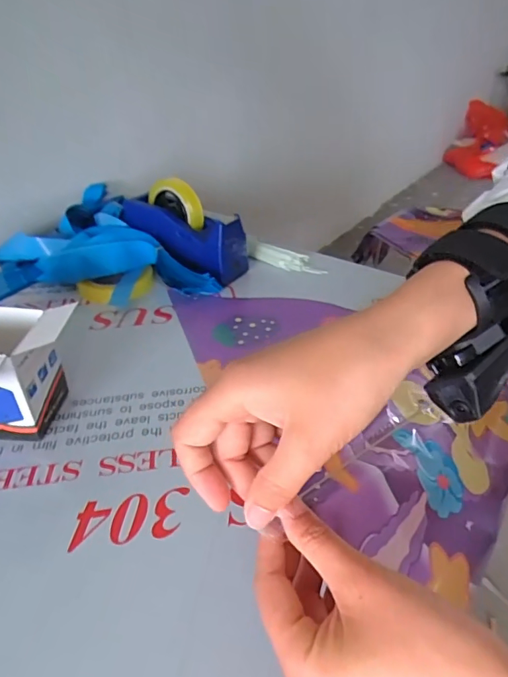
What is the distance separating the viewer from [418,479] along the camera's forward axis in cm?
33.0

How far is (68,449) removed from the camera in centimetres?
44.6

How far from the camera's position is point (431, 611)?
0.199m

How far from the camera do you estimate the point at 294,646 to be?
20.2 centimetres

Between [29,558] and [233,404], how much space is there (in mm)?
253

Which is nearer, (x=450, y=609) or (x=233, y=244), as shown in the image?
(x=450, y=609)

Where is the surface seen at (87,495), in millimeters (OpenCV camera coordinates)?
(-145, 137, 404)

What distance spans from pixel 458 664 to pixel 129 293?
599 millimetres

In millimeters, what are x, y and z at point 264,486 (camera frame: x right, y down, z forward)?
(5, 70, 219)

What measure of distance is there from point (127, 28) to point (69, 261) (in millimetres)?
980

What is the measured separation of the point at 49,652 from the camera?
0.304 m

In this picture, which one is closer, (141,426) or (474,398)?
(474,398)

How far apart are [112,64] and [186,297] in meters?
1.224

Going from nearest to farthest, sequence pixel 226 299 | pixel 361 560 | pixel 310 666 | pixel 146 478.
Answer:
pixel 310 666 → pixel 361 560 → pixel 146 478 → pixel 226 299

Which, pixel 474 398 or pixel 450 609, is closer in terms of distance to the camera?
pixel 450 609

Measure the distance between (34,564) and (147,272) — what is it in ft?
1.511

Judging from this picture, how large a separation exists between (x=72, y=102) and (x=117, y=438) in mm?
1669

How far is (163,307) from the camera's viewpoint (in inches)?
26.03

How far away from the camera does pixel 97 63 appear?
4.974ft

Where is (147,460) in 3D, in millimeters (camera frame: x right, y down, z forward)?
(-100, 114, 434)

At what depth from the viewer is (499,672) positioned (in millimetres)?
184

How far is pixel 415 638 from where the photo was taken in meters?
0.192

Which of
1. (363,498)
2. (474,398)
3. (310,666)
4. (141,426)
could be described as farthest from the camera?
(141,426)
